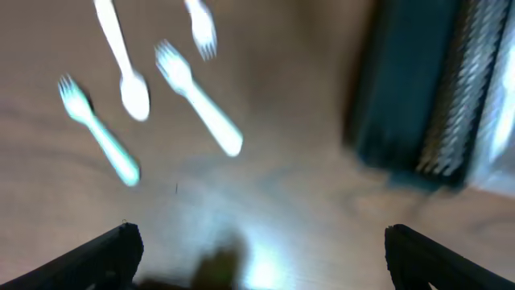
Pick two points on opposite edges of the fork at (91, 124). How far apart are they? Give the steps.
Physical size ≈ 16.8 cm
Edges: (59, 81), (136, 183)
Size in the image = sqrt((136 - 59)^2 + (183 - 81)^2) = 128 px
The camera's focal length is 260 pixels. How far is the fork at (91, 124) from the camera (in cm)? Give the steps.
Depth = focal length * physical size / size in the image = 260 * 16.8 / 128 = 34.1 cm
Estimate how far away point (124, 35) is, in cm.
34.4
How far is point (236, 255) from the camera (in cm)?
35.3
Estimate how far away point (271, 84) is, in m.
0.350
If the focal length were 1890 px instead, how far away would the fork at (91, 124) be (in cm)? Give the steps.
Depth = focal length * physical size / size in the image = 1890 * 16.8 / 128 = 248.1 cm
